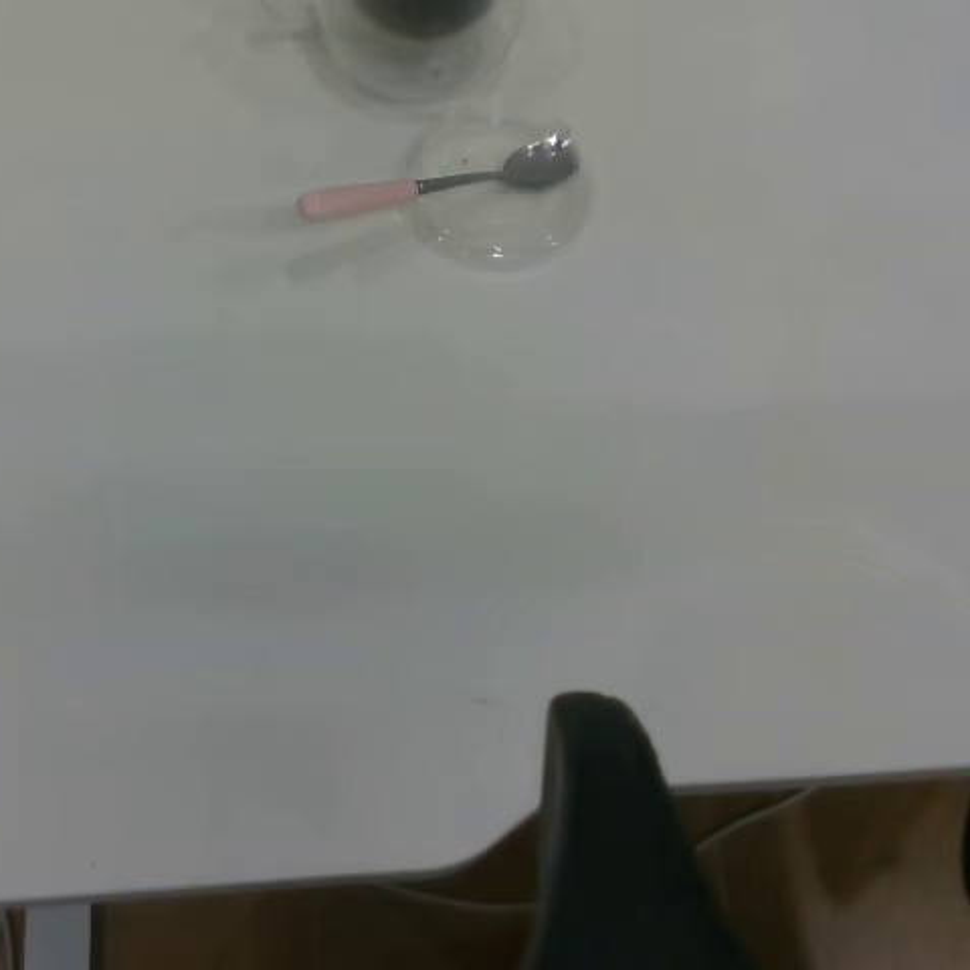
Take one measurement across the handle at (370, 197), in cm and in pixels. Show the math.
Actual size ≈ 5.7 cm
Edge pixels: (297, 208), (417, 191)
Size in the image = √((417 - 297)² + (208 - 191)²) = 121 px
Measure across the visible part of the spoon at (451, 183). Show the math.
Actual size ≈ 13.4 cm
Edge pixels: (306, 219), (575, 154)
Size in the image = √((575 - 306)² + (219 - 154)²) = 277 px
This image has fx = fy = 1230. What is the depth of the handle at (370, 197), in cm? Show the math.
Depth = focal length × actual size / size in the image = 1230 × 5.7 / 121 = 57.9 cm
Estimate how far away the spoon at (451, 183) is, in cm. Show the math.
Depth = focal length × actual size / size in the image = 1230 × 13.4 / 277 = 59.5 cm
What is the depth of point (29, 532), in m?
0.50
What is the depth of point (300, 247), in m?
0.57
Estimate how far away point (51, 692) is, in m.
0.48
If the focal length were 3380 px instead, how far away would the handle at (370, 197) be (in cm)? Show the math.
Depth = focal length × actual size / size in the image = 3380 × 5.7 / 121 = 159.2 cm
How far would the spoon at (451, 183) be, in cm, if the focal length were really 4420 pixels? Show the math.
Depth = focal length × actual size / size in the image = 4420 × 13.4 / 277 = 213.8 cm
